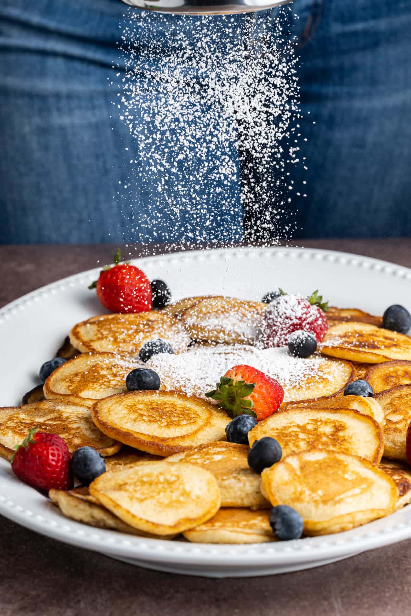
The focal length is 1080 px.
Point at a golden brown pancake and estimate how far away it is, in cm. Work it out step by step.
Location: (159, 421)
Opposite edges: (91, 415), (225, 425)
Span in the image = sqrt((225 - 91)**2 + (425 - 415)**2) = 134 px
Physical span ~ 6.5 cm
Distance = focal length * physical span / span in the image = 1080 * 6.5 / 134 = 52.4 cm
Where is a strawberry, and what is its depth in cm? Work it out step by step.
Location: (248, 393)
Opposite edges: (206, 394), (283, 398)
Span in the image = sqrt((283 - 206)**2 + (398 - 394)**2) = 77 px
Physical span ~ 3.8 cm
Distance = focal length * physical span / span in the image = 1080 * 3.8 / 77 = 53.3 cm
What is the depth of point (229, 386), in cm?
52.4
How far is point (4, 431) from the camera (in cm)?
52.0
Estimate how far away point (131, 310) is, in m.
0.68
